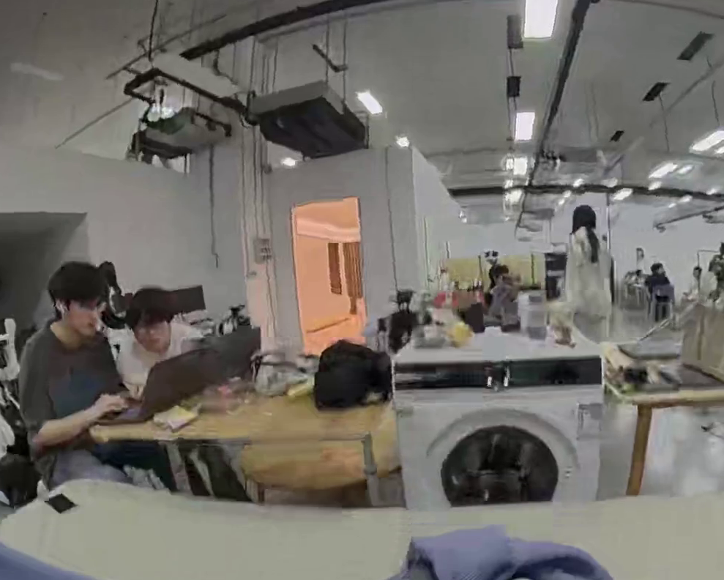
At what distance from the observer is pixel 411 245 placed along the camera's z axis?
6043mm

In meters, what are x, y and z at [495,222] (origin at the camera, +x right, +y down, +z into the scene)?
(2.400, -1.317, 7.454)

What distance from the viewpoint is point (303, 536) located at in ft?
2.48

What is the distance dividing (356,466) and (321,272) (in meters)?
5.26

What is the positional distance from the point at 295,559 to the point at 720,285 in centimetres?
628.7

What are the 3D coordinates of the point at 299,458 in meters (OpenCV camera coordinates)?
(-0.254, 0.619, 1.484)

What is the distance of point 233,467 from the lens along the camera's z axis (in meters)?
1.63

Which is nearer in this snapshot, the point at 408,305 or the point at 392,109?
the point at 408,305

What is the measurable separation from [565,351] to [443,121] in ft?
24.08

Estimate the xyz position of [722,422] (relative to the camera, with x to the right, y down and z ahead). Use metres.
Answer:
(2.546, 0.832, 2.076)

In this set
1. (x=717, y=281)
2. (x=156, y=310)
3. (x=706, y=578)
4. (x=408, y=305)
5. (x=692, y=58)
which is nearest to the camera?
(x=706, y=578)

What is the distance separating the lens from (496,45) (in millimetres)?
6213

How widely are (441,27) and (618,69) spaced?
3.29 m

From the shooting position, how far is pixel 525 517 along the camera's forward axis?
0.70m

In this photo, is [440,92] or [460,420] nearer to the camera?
[460,420]

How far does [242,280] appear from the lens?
6066 mm

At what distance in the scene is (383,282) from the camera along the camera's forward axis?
6.12 meters

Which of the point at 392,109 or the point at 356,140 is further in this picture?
the point at 392,109

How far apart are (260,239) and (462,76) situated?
466.7 cm

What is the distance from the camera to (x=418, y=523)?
75.6cm

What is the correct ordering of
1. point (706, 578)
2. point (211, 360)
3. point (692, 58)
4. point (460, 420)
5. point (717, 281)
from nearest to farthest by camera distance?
point (706, 578) < point (460, 420) < point (211, 360) < point (717, 281) < point (692, 58)

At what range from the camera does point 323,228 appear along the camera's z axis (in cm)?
644.3

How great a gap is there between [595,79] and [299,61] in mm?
5285
